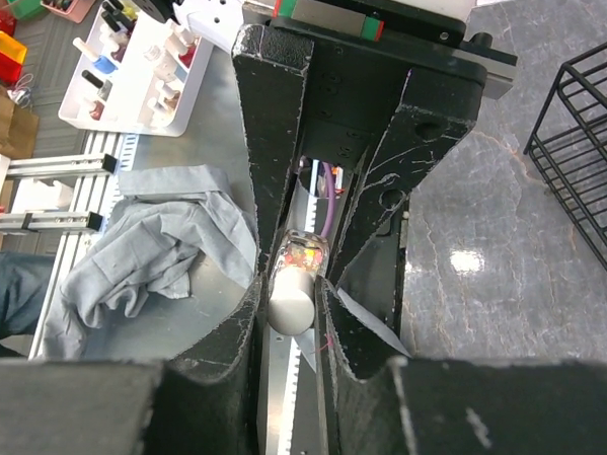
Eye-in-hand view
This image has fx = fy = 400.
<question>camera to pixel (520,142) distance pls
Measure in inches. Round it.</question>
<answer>around 19 inches</answer>
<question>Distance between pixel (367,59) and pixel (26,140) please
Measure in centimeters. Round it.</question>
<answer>around 254 centimeters</answer>
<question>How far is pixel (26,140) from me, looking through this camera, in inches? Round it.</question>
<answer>around 83 inches</answer>
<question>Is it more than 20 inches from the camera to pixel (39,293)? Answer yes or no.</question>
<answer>yes</answer>
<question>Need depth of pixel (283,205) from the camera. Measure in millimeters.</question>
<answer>around 155 millimeters</answer>
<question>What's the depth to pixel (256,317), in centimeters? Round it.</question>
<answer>around 11 centimeters</answer>
